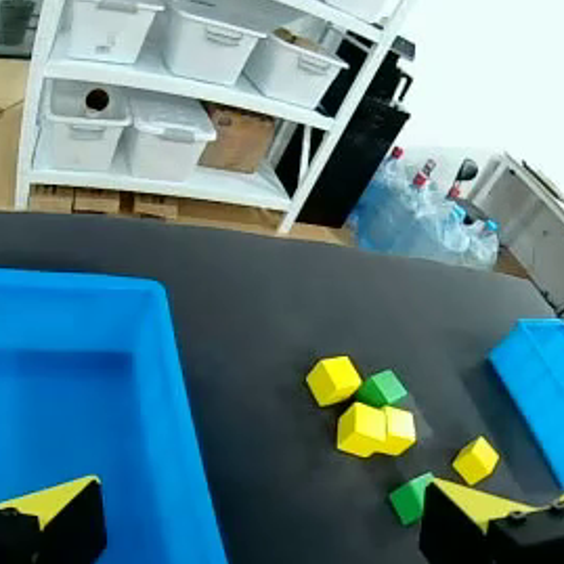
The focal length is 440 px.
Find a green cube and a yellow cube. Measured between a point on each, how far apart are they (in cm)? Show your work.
Green cube: pixel (382, 388), depth ≈ 37.7 cm
Yellow cube: pixel (332, 378), depth ≈ 36.3 cm
Gap in the image plane ≈ 4.9 cm
Depth gap = 37.7 − 36.3 = 1.4 cm
Straight-line distance = √(gap in the image plane² + depth gap²) = √(4.9² + 1.4²) = 5.1 cm
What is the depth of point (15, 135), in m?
1.590
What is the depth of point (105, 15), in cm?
101.6
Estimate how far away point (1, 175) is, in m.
1.415
